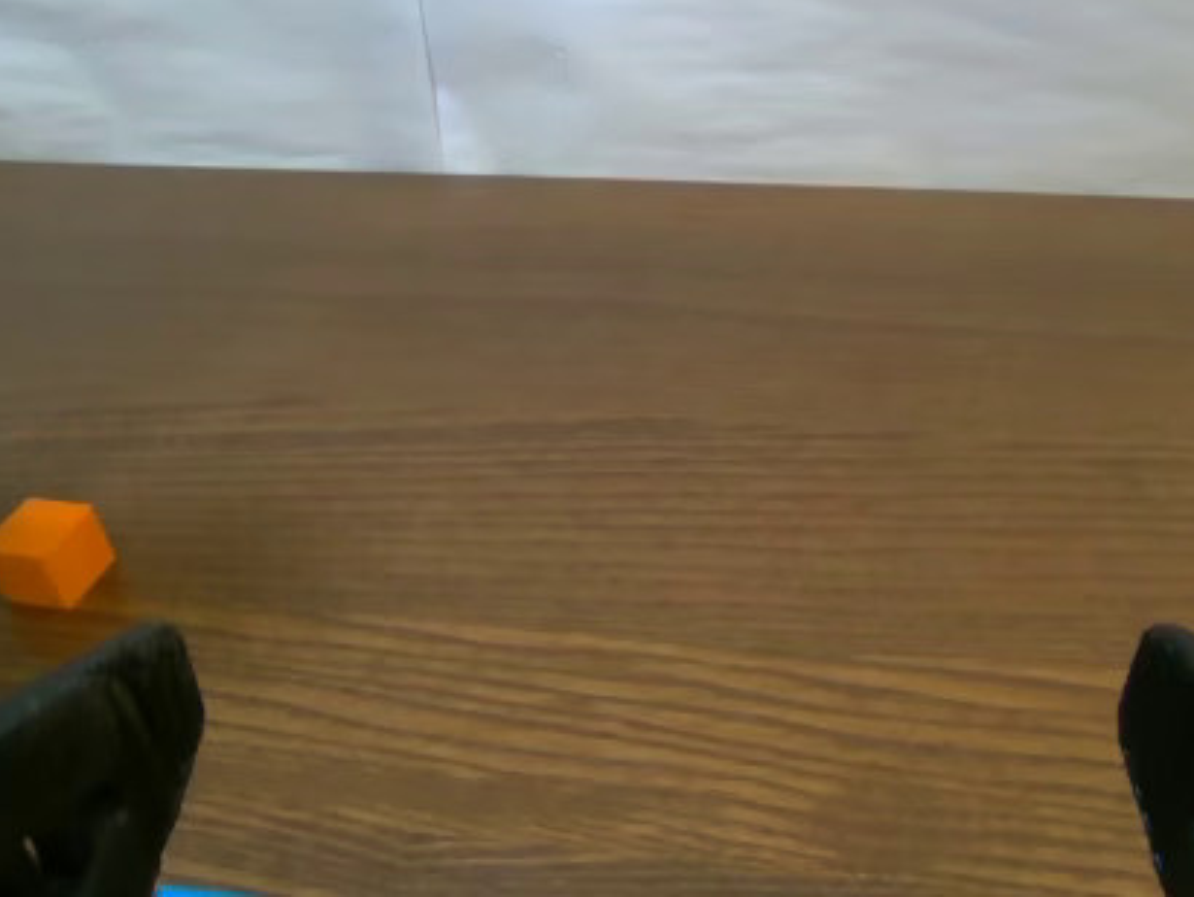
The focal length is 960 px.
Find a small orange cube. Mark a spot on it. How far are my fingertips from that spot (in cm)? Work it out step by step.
Where the fingertips would meet: at (662, 676), depth ≈ 9.9 cm
Small orange cube: at (45, 551), depth ≈ 32.2 cm
Forward = object depth - fingertip depth = 32.2 - 9.9 = 22.3 cm
Right of the fingertips ≈ -21.0 cm
Down from the fingertips ≈ 2.7 cm
Total distance = √(forward² + right² + down²) = √(22.3² + (-21.0)² + 2.7²) = 30.8 cm
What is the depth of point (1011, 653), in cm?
31.4
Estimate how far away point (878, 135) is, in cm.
60.2
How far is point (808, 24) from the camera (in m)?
0.569
